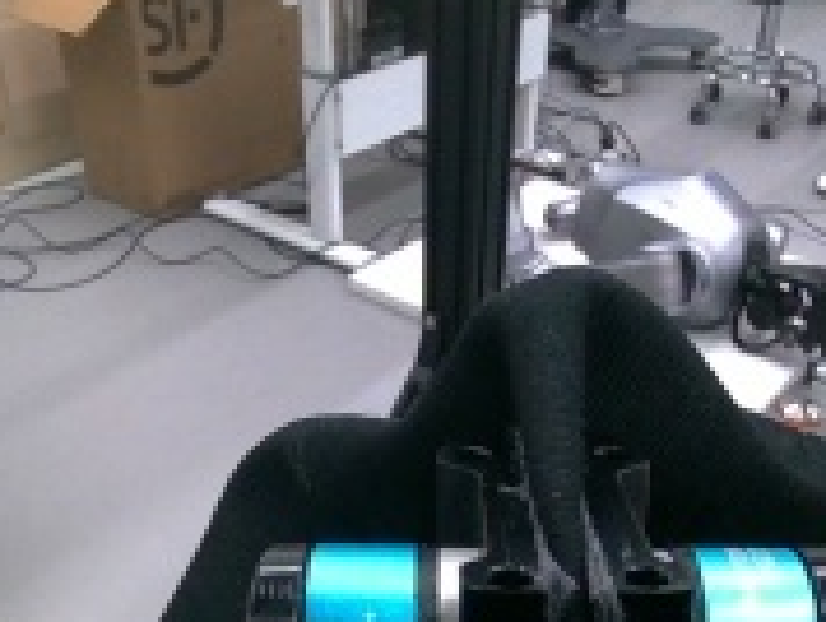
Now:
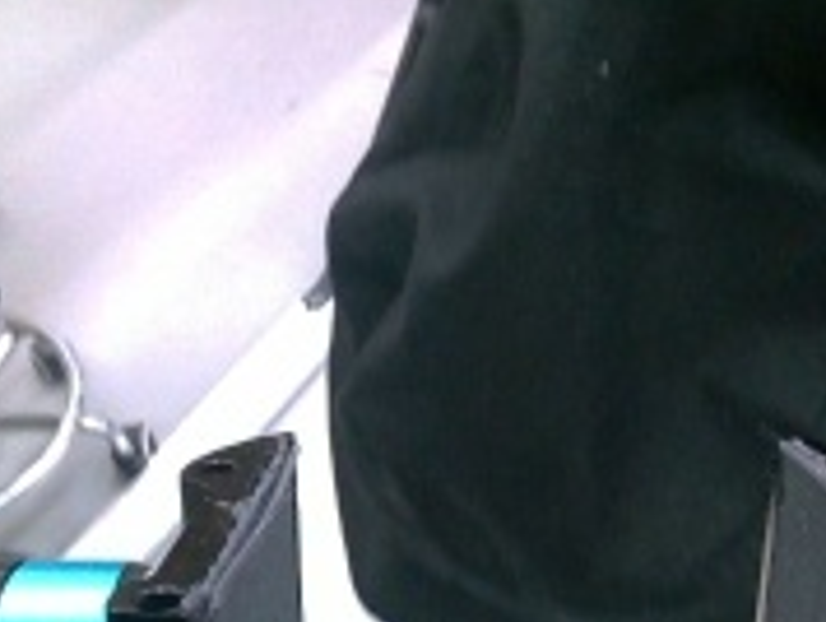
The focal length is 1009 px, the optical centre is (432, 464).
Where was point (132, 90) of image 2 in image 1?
[129, 403]
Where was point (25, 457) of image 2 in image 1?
out of view
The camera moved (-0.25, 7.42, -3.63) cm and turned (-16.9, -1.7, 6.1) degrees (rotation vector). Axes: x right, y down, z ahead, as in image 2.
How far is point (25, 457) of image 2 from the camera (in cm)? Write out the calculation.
In image 1: out of view, so can't triangulate
Depth ≈ 120.9 cm
